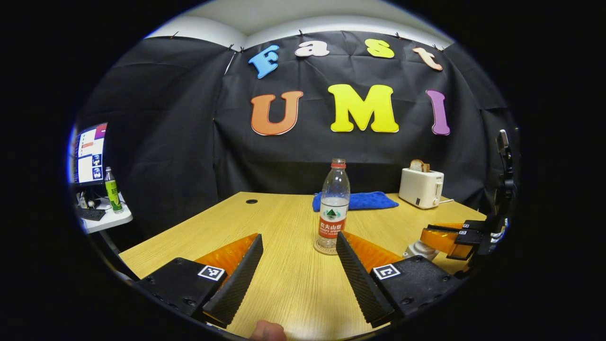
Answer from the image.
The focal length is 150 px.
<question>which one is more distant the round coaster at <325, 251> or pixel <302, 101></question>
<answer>pixel <302, 101></answer>
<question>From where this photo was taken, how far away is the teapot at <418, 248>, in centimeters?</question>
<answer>15.4 centimeters</answer>
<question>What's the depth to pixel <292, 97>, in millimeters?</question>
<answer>665 millimeters</answer>
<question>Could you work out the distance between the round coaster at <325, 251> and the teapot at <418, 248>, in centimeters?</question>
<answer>18.5 centimeters</answer>
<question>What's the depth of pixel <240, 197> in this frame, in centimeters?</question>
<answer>65.7 centimeters</answer>
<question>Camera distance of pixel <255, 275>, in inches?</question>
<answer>7.8 inches</answer>
